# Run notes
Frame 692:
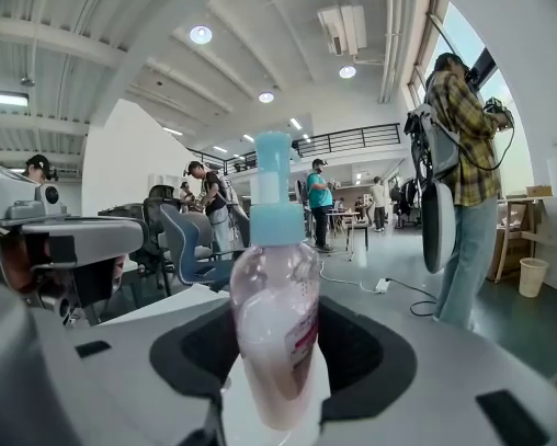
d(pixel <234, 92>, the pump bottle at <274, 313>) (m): 8.00
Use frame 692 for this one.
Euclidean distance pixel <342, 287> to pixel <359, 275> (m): 0.34
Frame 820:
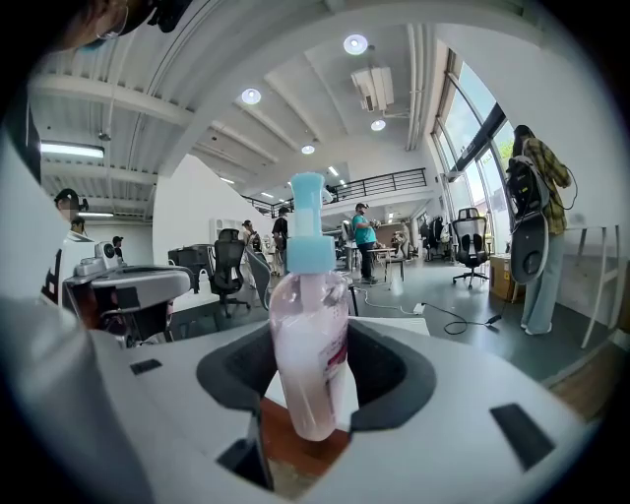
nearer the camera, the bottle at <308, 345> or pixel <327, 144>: bottle at <308, 345>
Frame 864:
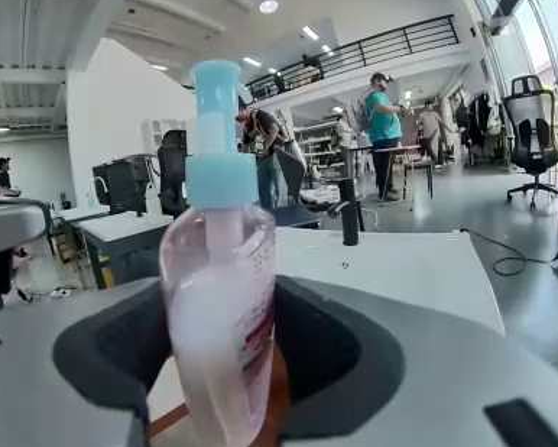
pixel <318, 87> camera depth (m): 5.43
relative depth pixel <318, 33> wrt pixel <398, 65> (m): 0.83
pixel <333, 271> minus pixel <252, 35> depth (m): -4.98
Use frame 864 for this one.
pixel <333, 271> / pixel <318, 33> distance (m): 7.44
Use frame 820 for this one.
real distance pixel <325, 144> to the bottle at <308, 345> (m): 7.90
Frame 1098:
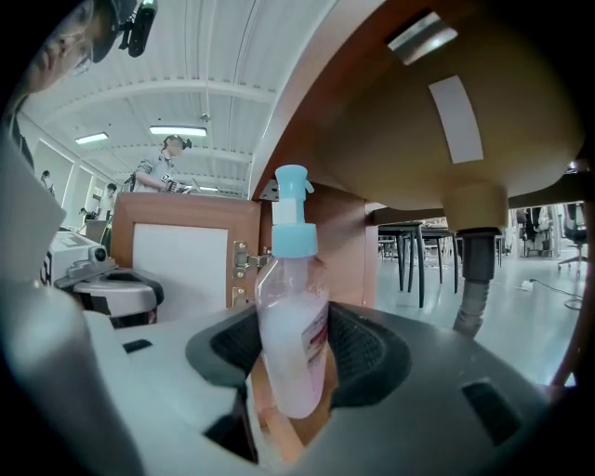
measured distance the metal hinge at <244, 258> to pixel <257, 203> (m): 0.10
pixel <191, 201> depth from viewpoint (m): 0.20
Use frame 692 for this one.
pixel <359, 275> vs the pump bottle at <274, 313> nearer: pump bottle at <274, 313>
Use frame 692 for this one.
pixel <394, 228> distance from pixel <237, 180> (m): 6.36
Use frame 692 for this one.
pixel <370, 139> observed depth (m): 4.93
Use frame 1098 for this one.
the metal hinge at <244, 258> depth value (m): 0.23
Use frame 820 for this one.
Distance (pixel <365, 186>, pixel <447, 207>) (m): 3.45
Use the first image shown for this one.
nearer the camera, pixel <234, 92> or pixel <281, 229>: pixel <281, 229>
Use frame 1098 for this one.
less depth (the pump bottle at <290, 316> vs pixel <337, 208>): pump bottle at <290, 316>
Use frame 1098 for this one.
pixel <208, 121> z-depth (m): 1.95
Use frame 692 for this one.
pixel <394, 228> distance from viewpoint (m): 4.31
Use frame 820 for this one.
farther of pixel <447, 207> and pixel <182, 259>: pixel <447, 207>
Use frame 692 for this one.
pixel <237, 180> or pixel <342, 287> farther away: pixel <237, 180>
